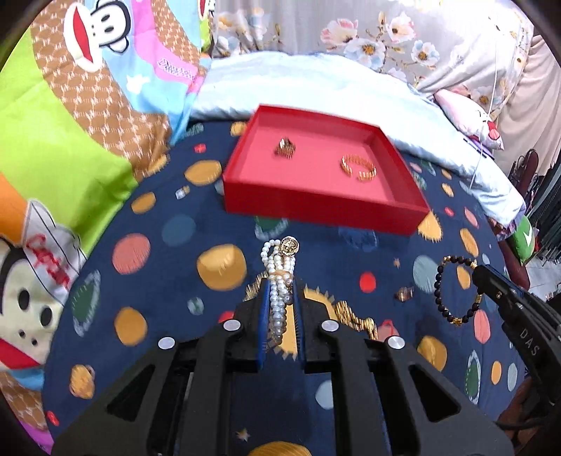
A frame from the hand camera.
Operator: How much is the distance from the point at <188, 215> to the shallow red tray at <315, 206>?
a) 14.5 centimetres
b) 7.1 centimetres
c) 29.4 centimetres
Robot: a
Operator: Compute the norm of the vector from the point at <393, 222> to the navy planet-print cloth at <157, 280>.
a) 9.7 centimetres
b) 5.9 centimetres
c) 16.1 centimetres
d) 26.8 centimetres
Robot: d
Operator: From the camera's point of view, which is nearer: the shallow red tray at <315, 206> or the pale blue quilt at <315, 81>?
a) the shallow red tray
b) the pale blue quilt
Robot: a
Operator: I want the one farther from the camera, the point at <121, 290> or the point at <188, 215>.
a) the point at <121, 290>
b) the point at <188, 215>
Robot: b
